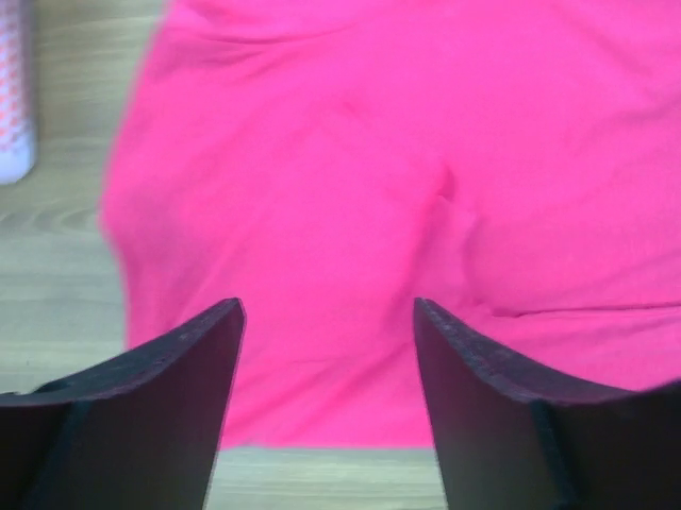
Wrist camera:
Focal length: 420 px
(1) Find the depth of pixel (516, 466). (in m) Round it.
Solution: 0.06
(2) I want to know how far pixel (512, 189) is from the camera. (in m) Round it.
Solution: 0.28
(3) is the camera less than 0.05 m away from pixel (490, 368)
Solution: Nope
